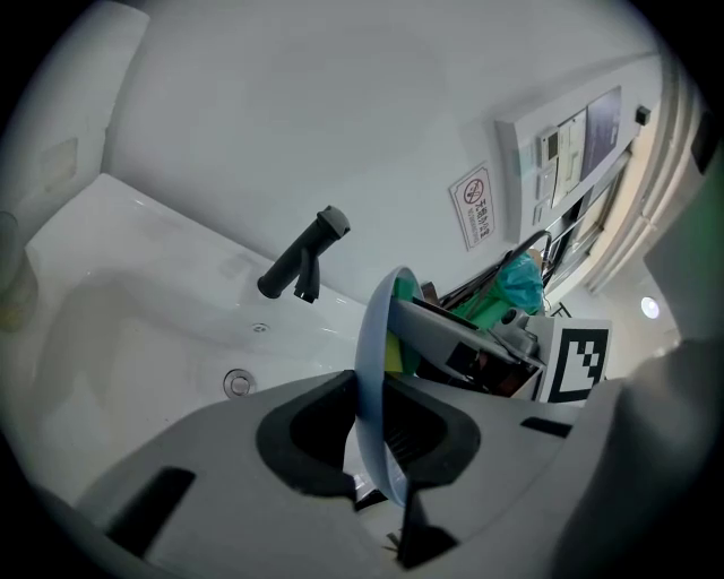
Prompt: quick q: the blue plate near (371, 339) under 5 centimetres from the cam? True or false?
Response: false

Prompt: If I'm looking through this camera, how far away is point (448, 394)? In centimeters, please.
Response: Point (448, 394) sits about 6.8 centimetres away.

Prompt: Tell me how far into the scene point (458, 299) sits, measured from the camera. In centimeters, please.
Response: I'd say 59.5 centimetres.

